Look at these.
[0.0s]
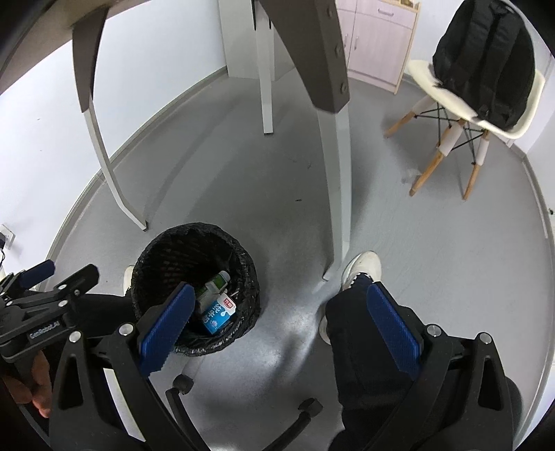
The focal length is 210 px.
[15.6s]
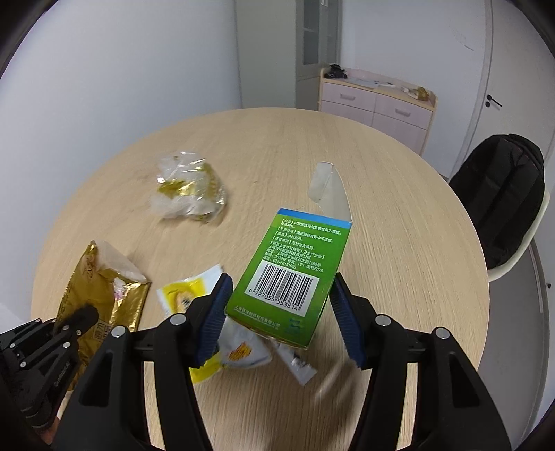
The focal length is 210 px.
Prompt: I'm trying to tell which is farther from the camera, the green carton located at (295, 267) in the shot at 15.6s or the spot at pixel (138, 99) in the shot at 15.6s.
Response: spot at pixel (138, 99) in the shot at 15.6s

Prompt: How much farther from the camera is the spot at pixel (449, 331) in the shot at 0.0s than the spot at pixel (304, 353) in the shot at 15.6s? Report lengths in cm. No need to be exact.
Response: 35

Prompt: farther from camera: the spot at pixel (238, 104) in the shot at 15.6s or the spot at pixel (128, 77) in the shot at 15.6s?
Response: spot at pixel (238, 104) in the shot at 15.6s

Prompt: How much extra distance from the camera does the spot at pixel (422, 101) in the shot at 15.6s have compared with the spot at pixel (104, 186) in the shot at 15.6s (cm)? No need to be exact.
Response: 65

